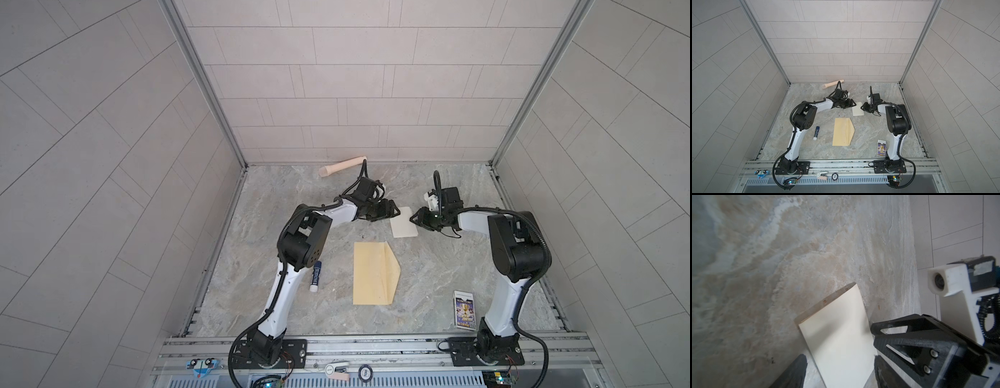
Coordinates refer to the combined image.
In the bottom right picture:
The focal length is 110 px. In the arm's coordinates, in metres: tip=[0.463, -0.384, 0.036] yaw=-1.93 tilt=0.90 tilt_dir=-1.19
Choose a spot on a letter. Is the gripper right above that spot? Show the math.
Letter: pixel (838, 336)
Going straight down, the gripper lands at: (822, 351)
Gap right in the picture ≈ 0.023 m
Gap up in the picture ≈ 0.010 m
Picture right, in the arm's axes = (cos(yaw), sin(yaw)) = (cos(-1.93), sin(-1.93)) = (-0.352, -0.936)
Picture up, in the arm's axes = (-sin(yaw), cos(yaw)) = (0.936, -0.352)
Move = gap right × picture right + gap up × picture up = 0.023 × (-0.352, -0.936) + 0.010 × (0.936, -0.352) = (0.001, -0.025) m
Target = tip + move = (0.463, -0.384) + (0.001, -0.025) = (0.464, -0.409) m
Length of the move = √(0.001² + (-0.025)²) = 0.025 m
Lined up (within 0.02 m)? 0.025 ≥ 0.02, so no
